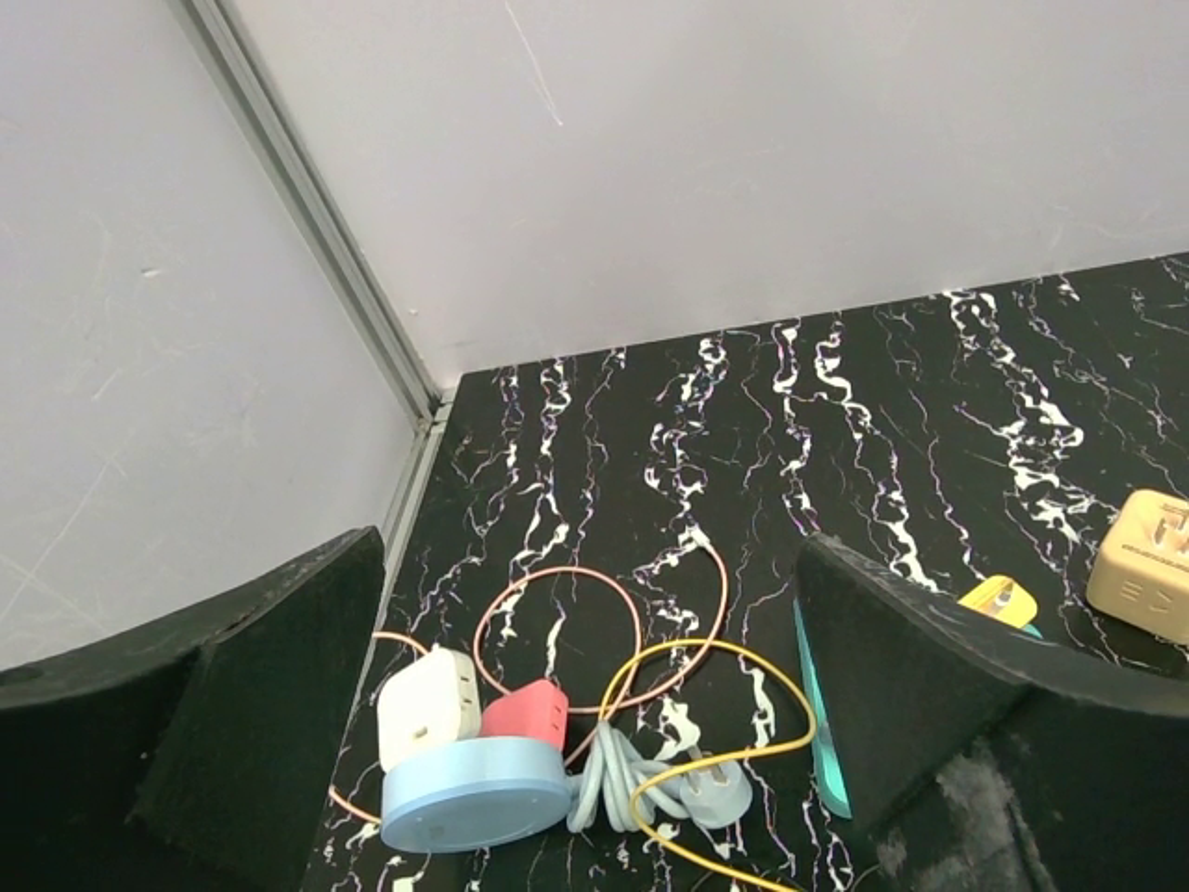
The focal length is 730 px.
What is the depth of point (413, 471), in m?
0.744
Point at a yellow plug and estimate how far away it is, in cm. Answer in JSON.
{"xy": [1141, 567], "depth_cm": 38.6}
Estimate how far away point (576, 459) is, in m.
0.649
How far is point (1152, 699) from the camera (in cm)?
6.7
